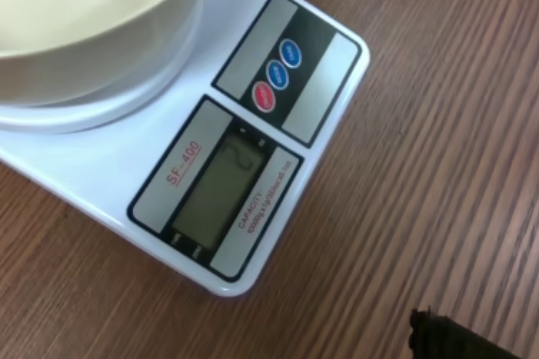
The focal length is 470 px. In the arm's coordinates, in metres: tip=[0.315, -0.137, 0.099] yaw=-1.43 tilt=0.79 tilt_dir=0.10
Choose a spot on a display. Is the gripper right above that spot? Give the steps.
Display: at (208, 212)
Going straight down, the gripper lands at: (187, 335)
Error right in the picture: about 0.007 m
Error up in the picture: about 0.050 m
Picture right, in the arm's axes = (cos(yaw), sin(yaw)) = (cos(-1.43), sin(-1.43)) = (0.140, -0.990)
Picture up, in the arm's axes = (-sin(yaw), cos(yaw)) = (0.990, 0.140)
Move = error right * picture right + error up * picture up = 0.007 * (0.140, -0.990) + 0.050 * (0.990, 0.140) = (0.050, 0.000) m
Goal = tip + move = (0.315, -0.137) + (0.050, 0.000) = (0.365, -0.137) m
Length of the move = sqrt(0.050^2 + 0.000^2) = 0.050 m
Lined up (within 0.02 m)? 0.050 >= 0.02, so no
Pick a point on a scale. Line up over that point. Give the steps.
Scale: at (182, 153)
Going straight down, the gripper lands at: (187, 335)
Error right in the picture: about -0.004 m
Error up in the picture: about 0.076 m
Picture right, in the arm's axes = (cos(yaw), sin(yaw)) = (cos(-1.43), sin(-1.43)) = (0.140, -0.990)
Picture up, in the arm's axes = (-sin(yaw), cos(yaw)) = (0.990, 0.140)
Move = error right * picture right + error up * picture up = -0.004 * (0.140, -0.990) + 0.076 * (0.990, 0.140) = (0.075, 0.015) m
Goal = tip + move = (0.315, -0.137) + (0.075, 0.015) = (0.390, -0.122) m
Length of the move = sqrt(0.075^2 + 0.015^2) = 0.076 m
Lined up before the move (within 0.02 m)? 0.076 >= 0.02, so no
